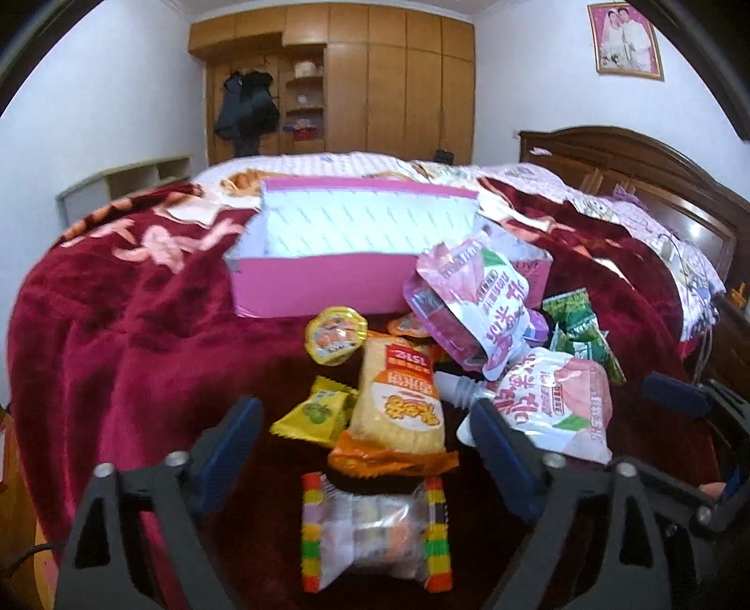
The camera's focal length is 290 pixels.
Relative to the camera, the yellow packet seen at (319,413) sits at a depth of 132 millimeters.
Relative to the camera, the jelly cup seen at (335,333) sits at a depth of 168 millimeters.
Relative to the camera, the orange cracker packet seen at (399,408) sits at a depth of 118 millimeters.
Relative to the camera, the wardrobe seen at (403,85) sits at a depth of 2166 millimeters.
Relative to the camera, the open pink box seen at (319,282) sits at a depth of 194 millimeters.
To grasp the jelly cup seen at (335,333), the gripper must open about 39 millimeters.
